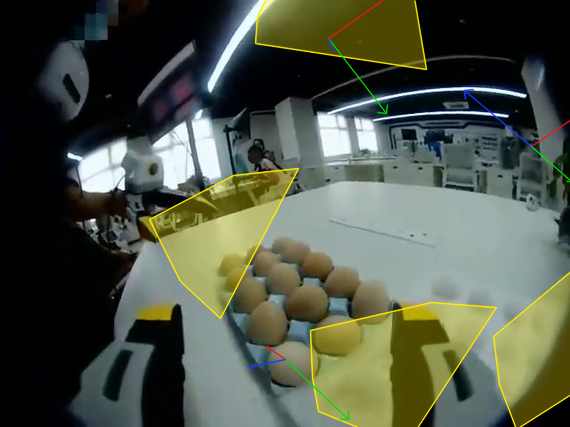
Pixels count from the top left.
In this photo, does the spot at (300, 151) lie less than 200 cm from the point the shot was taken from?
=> nope
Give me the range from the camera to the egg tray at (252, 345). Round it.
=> approximately 13 cm
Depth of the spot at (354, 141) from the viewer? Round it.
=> approximately 551 cm
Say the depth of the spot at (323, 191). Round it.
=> approximately 91 cm
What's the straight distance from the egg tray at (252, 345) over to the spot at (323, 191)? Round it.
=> approximately 85 cm
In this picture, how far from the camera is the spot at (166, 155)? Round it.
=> approximately 358 cm
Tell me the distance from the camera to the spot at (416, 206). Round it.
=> approximately 48 cm
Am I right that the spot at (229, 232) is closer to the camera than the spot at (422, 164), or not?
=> yep
